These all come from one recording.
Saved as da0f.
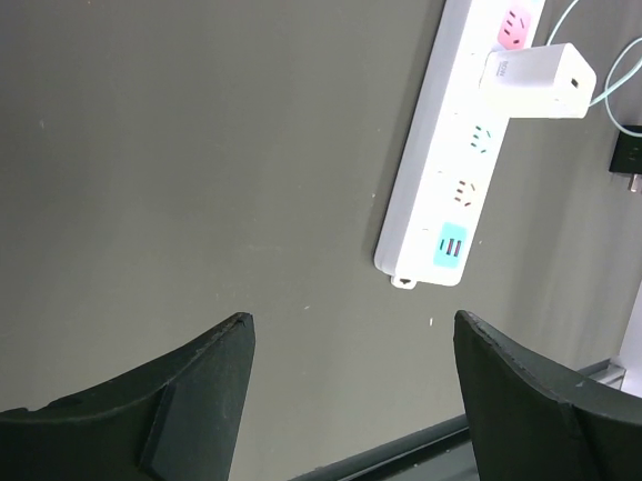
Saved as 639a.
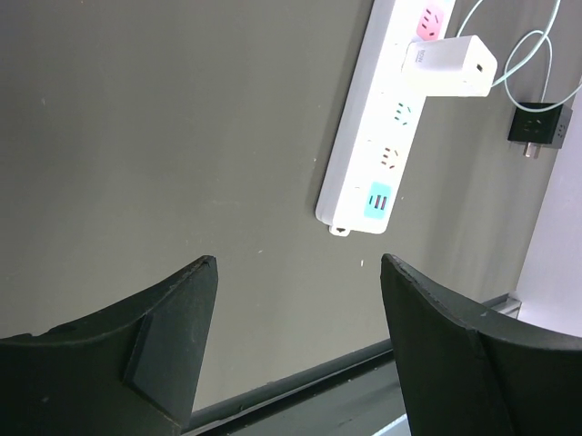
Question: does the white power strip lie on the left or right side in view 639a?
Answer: right

